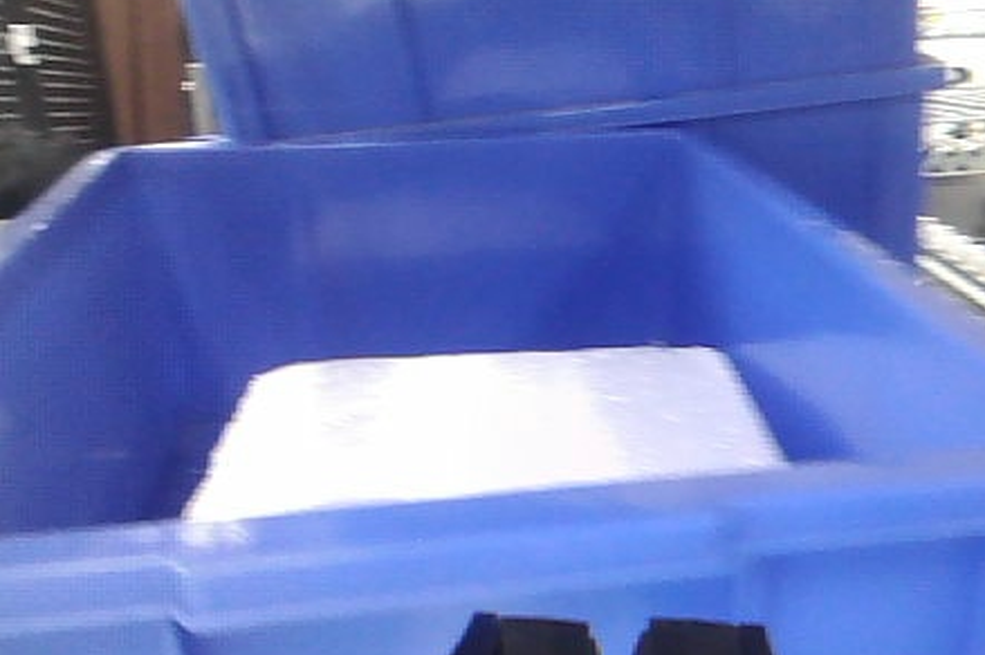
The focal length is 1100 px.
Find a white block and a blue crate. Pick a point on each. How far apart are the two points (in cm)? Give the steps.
White block: at (499, 425), depth ≈ 50.8 cm
Blue crate: at (566, 548), depth ≈ 23.4 cm
Offset in the image plane ≈ 4.8 cm
Depth offset = 50.8 - 23.4 = 27.4 cm
Straight-line distance = √(offset in the image plane² + depth offset²) = √(4.8² + 27.4²) = 27.8 cm
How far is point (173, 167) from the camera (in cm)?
63.6
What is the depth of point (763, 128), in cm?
68.9
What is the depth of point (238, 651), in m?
0.251
